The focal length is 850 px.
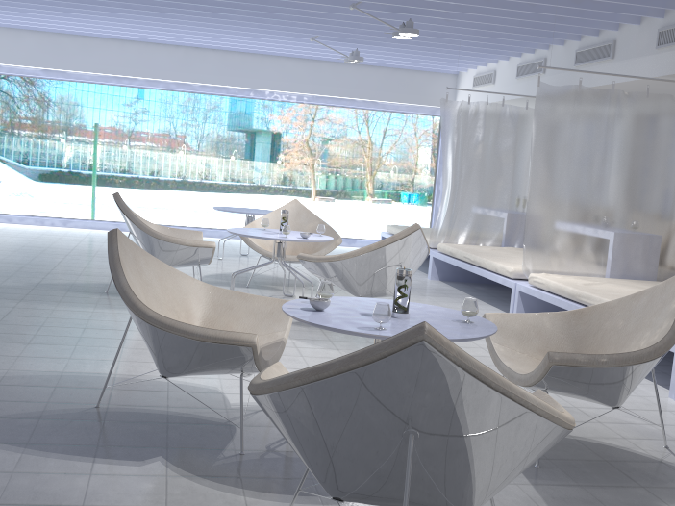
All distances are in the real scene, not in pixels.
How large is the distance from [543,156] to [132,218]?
10.4 feet

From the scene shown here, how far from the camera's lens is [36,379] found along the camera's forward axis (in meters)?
3.87

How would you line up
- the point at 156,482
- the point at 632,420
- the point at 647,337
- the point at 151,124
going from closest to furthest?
the point at 156,482, the point at 647,337, the point at 632,420, the point at 151,124

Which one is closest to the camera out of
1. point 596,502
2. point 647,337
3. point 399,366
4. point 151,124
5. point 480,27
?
point 399,366

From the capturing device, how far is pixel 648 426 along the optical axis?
159 inches

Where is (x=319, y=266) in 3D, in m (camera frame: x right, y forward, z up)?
(-0.12, 5.78, -0.09)

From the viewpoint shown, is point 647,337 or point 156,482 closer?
point 156,482

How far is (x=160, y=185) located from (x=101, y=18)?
3.80 m

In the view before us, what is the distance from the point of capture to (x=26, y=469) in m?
2.80

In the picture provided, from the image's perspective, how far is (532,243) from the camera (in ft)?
22.1

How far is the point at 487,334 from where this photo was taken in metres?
3.08

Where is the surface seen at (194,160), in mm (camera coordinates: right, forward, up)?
(-2159, 12814, 1403)

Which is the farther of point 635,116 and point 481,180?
point 481,180

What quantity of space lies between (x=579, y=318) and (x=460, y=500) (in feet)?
6.50

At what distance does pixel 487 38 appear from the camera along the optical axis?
8.72m

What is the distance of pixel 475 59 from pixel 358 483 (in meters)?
8.62

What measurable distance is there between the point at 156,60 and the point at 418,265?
6.20 metres

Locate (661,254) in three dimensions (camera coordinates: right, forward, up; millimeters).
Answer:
(2602, 6968, -11)

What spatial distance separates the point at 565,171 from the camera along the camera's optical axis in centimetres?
671

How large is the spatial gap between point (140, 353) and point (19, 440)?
149 centimetres

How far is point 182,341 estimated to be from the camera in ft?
9.99

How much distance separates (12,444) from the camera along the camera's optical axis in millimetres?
3016

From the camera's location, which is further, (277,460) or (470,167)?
(470,167)
